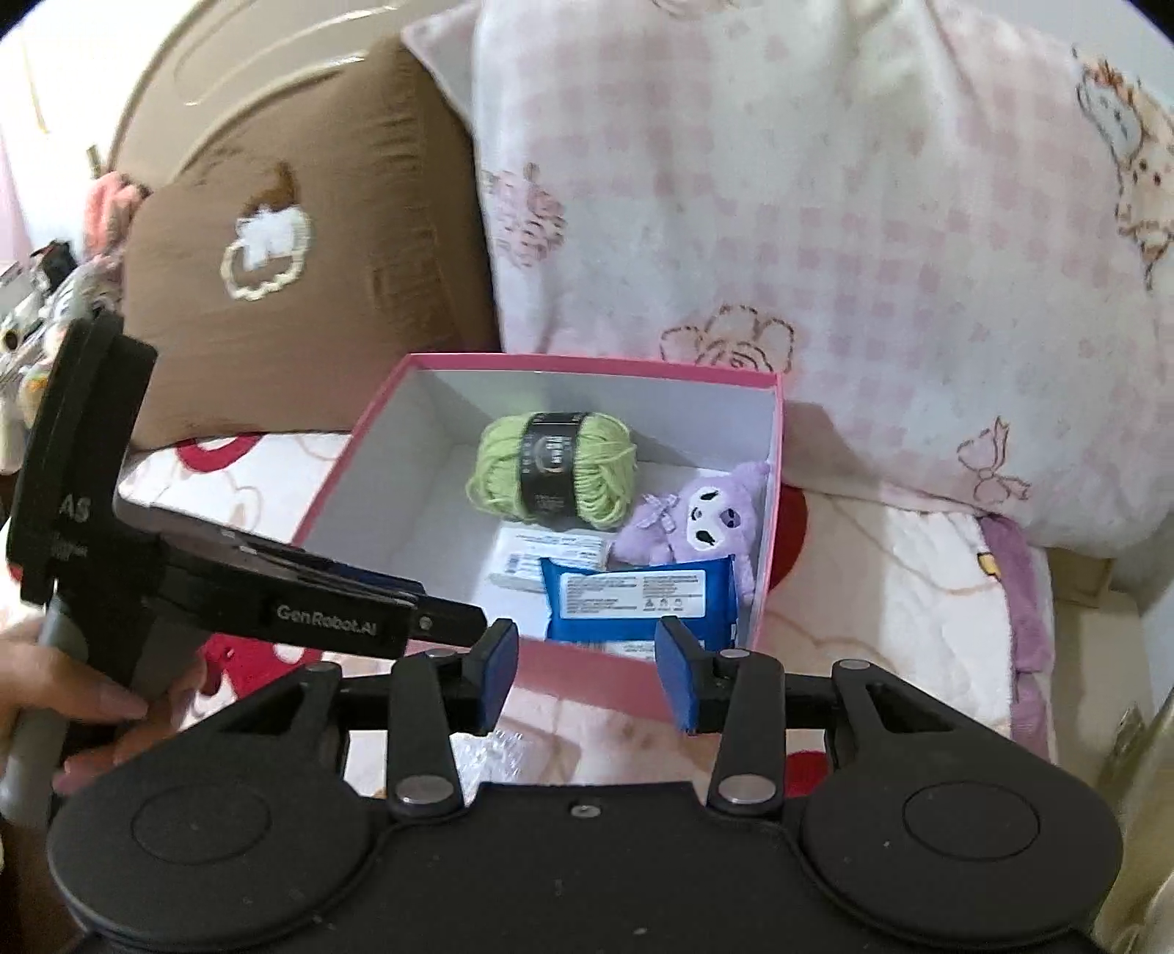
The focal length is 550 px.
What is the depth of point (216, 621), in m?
0.120
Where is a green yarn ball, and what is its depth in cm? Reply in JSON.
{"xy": [605, 452], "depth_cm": 36.1}
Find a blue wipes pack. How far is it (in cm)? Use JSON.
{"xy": [593, 607], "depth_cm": 34.0}
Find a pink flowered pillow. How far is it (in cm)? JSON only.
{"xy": [915, 210], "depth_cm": 23.6}
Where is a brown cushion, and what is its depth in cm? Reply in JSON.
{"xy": [360, 164], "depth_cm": 33.6}
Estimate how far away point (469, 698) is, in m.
0.090
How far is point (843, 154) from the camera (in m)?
0.233
